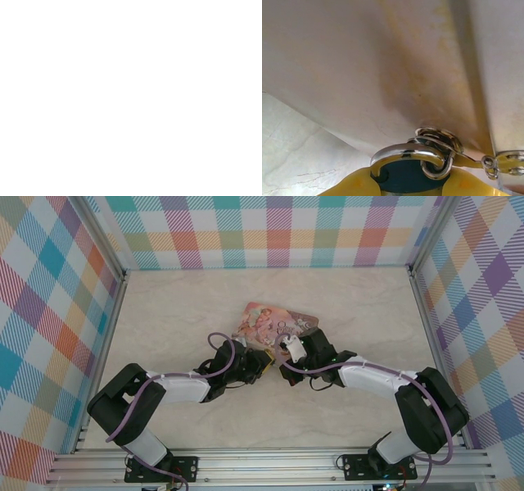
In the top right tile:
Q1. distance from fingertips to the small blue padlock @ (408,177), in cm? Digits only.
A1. 1

